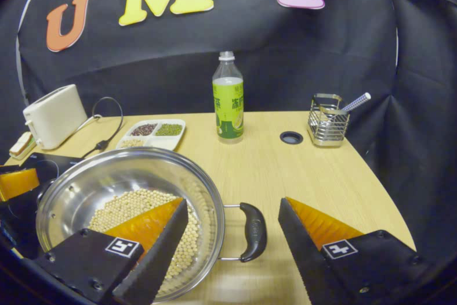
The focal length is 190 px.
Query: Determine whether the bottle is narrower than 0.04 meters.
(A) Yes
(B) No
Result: (B) No
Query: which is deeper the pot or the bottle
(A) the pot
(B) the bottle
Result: (B) the bottle
